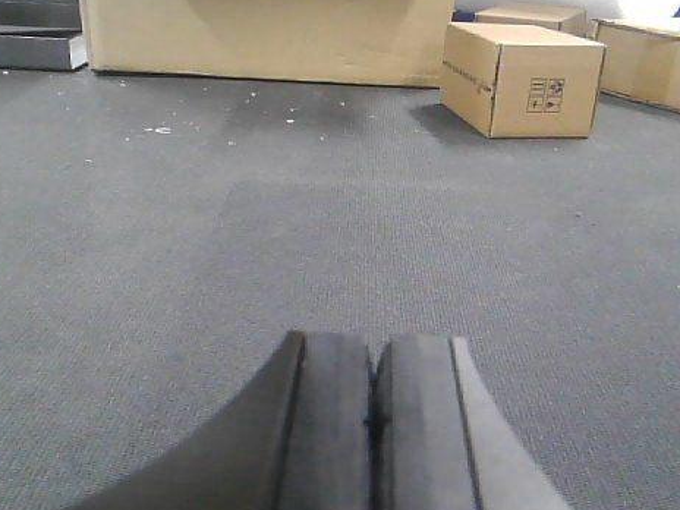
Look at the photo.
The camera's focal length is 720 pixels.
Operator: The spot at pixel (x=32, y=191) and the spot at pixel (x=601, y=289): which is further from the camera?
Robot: Looking at the spot at pixel (x=32, y=191) and the spot at pixel (x=601, y=289), the one further back is the spot at pixel (x=32, y=191).
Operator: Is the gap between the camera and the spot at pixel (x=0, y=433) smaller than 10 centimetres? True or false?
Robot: false
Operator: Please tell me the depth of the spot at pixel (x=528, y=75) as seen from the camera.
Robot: Looking through the camera, the spot at pixel (x=528, y=75) is about 69.8 centimetres away.
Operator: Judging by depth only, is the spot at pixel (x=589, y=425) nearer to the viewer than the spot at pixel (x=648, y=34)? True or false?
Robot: true
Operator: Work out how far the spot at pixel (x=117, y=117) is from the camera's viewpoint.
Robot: From the lens, the spot at pixel (x=117, y=117) is about 72.4 centimetres away.
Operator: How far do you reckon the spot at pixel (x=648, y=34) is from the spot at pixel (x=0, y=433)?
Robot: Straight-line distance, the spot at pixel (x=648, y=34) to the spot at pixel (x=0, y=433): 84.5 centimetres.
